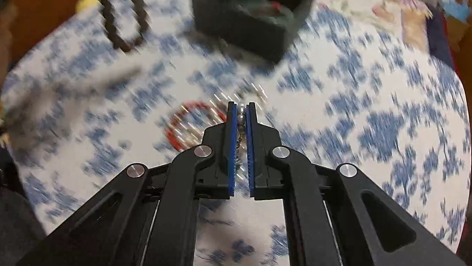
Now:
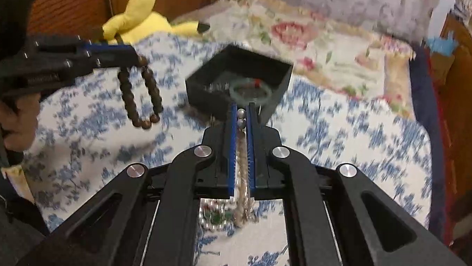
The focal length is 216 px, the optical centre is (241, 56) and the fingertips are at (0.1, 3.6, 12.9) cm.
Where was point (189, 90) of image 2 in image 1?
[196, 11]
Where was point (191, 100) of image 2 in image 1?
[199, 26]
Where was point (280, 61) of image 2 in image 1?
out of view
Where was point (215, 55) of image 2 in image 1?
out of view
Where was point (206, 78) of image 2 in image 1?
out of view
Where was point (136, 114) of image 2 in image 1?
[114, 30]
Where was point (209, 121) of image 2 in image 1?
[219, 45]
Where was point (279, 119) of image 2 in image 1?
[304, 45]
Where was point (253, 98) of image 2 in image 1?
[271, 18]
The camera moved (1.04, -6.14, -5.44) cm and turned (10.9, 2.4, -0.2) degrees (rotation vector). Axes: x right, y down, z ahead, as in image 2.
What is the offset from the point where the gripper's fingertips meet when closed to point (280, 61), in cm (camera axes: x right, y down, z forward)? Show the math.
In image 1: out of view, so can't triangulate
Estimated depth ≈ 36.2 cm
Right of the camera ≈ 6.7 cm
Down from the camera ≈ 0.9 cm
From the fingertips = (right, down, depth) - fingertips = (6.7, 0.9, 36.2) - (0.1, 3.6, 12.9) = (6.6, -2.7, 23.3) cm
Between the fingers? no
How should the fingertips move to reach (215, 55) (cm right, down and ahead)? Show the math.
In image 1: out of view, so can't triangulate
Estimated depth ≈ 37.1 cm
Right of the camera ≈ -4.3 cm
Down from the camera ≈ -0.2 cm
From the fingertips = (right, down, depth) - fingertips = (-4.3, -0.2, 37.1) - (0.1, 3.6, 12.9) = (-4.4, -3.8, 24.2) cm
Between the fingers? no
